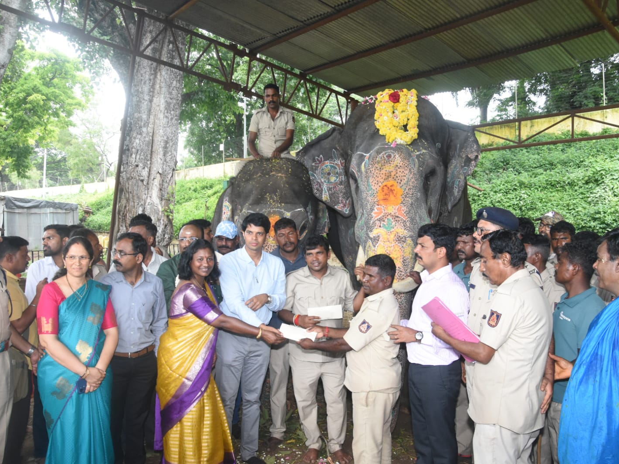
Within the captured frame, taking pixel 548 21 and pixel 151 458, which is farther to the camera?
pixel 548 21

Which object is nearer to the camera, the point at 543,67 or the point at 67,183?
the point at 543,67

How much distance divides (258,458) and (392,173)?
2622 mm

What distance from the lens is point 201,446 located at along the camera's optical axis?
367cm

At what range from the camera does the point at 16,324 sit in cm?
384

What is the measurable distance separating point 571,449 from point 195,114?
13.2 m

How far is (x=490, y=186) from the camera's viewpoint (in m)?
20.3

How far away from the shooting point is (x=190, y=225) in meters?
5.04

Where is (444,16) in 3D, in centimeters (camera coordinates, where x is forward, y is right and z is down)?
(757, 205, -327)

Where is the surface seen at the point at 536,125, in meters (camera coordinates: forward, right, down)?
(22.26, 10.17, -4.78)

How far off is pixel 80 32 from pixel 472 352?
6.88 metres

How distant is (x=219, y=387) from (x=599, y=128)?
2149cm

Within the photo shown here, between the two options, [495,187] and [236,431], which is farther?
[495,187]

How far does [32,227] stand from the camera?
24.3m

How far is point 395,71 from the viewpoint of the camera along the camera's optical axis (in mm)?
10041

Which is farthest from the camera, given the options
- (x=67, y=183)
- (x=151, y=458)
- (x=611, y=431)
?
(x=67, y=183)

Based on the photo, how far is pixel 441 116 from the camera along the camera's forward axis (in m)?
5.30

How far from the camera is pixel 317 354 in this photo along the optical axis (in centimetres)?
403

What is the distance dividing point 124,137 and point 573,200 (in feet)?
50.3

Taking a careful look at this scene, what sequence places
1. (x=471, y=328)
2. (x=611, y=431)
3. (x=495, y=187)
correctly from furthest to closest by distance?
1. (x=495, y=187)
2. (x=471, y=328)
3. (x=611, y=431)

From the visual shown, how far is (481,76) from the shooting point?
10.1 metres

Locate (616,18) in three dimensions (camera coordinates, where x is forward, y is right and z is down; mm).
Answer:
(7821, 4844, -3363)

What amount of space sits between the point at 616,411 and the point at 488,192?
61.8 ft
